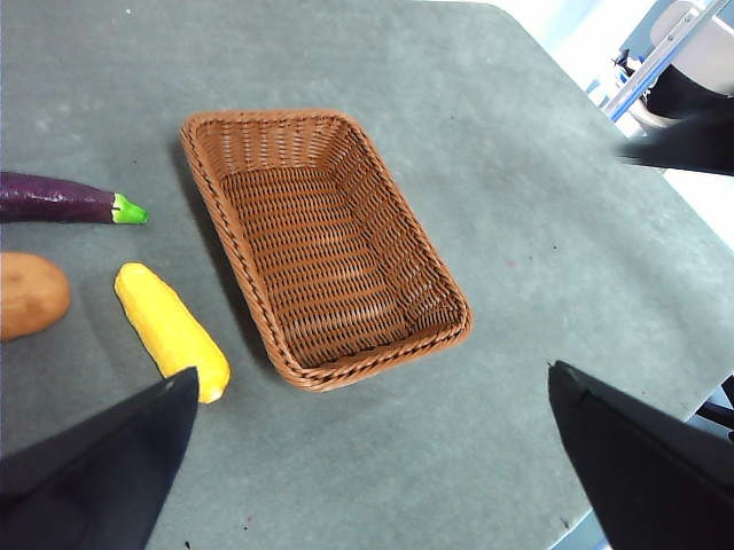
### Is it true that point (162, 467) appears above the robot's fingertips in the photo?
No.

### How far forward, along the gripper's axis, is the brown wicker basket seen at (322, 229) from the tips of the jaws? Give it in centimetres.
41.6 cm or so.

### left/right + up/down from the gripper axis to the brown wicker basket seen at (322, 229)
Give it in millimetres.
Move the gripper 56 mm left and 75 mm down.

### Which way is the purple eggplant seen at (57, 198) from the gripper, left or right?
Going by the photo, left.

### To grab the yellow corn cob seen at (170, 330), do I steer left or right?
Confirmed: left.

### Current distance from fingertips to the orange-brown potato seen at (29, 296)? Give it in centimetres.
Approximately 32.8 cm.

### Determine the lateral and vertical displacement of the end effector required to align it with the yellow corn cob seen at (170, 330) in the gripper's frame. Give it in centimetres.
The in-plane displacement from the gripper axis to the yellow corn cob seen at (170, 330) amounts to 15.3 cm left and 10.3 cm down.

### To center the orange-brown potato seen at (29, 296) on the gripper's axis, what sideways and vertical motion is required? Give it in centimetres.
You'd move 23.8 cm left and 6.7 cm down.

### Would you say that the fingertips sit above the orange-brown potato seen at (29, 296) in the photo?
No.

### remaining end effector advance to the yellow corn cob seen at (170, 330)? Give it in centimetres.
It's 23.6 cm.

